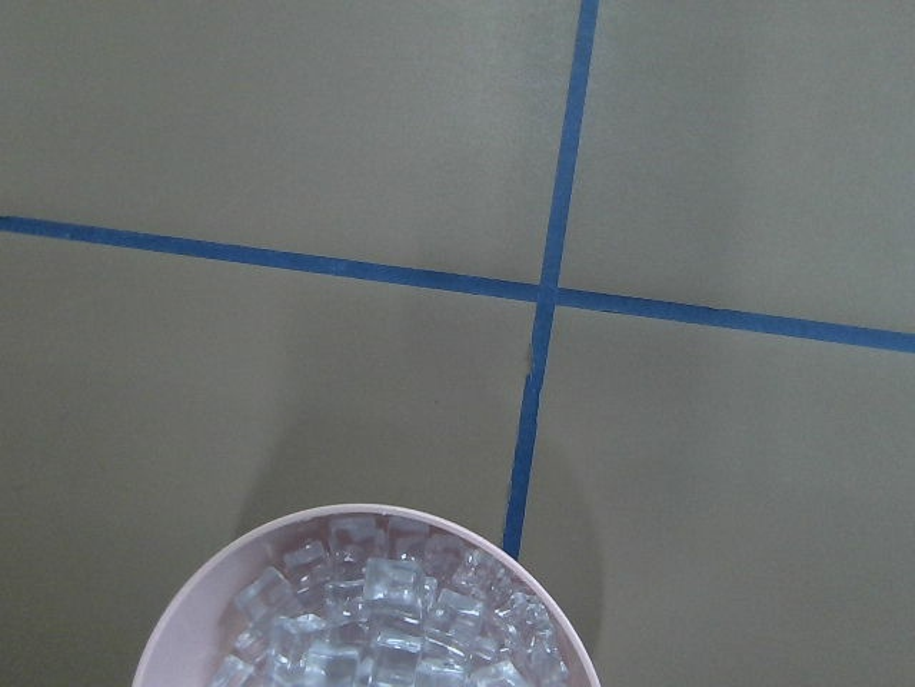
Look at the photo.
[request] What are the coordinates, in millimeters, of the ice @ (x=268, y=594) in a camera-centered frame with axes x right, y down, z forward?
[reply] [-93, 124, 323]
